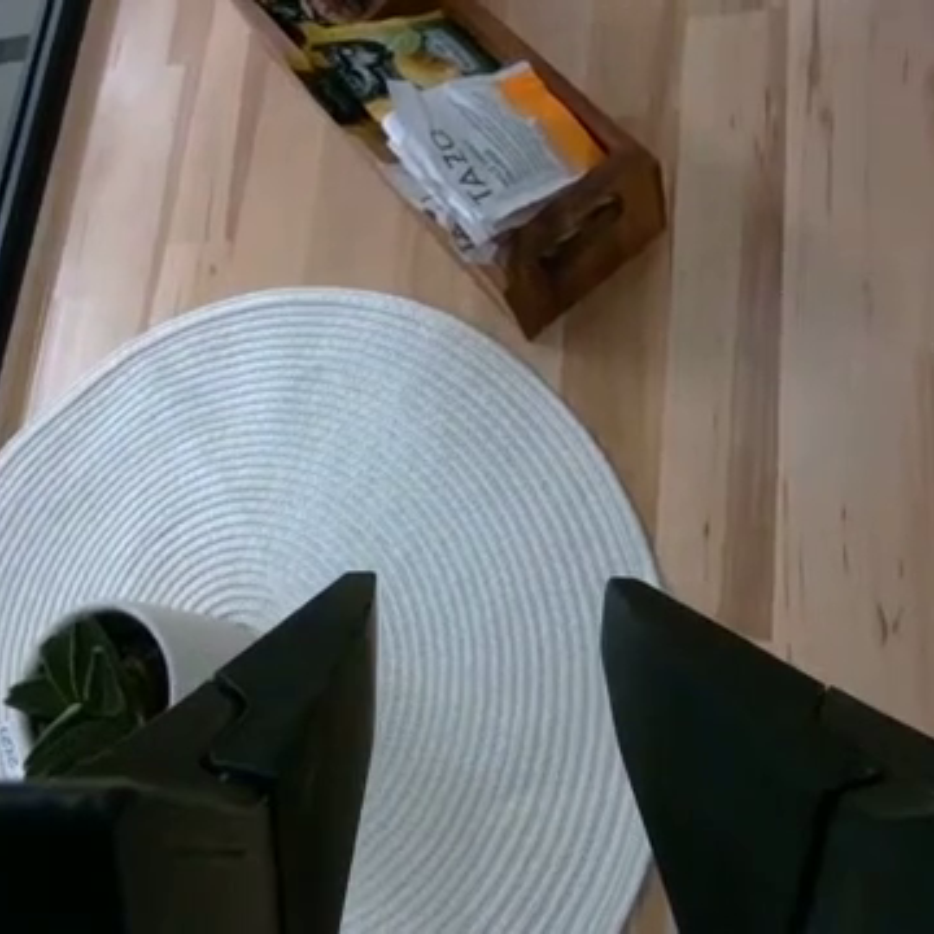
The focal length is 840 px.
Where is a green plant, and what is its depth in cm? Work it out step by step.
Location: (92, 691)
Edges: (28, 720), (153, 651)
Apparent span = √((153 - 28)² + (720 - 651)²) = 143 px
True span ≈ 5.2 cm
Depth = focal length · true span / apparent span = 840 · 5.2 / 143 = 30.5 cm
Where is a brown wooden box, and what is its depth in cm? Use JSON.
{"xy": [598, 221], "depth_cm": 33.2}
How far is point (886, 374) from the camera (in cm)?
32.0
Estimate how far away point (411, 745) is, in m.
0.342
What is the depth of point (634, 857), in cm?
30.5
